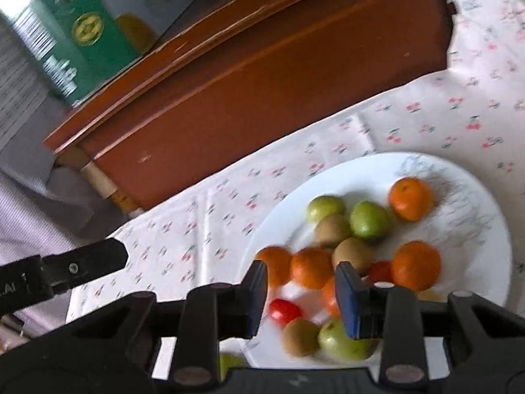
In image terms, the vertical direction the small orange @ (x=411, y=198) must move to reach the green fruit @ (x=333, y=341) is down.
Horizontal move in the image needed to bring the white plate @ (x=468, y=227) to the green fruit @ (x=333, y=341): left.
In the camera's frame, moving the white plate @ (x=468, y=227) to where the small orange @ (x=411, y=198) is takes 3.6 centimeters left, 1.9 centimeters up and 1.9 centimeters forward.
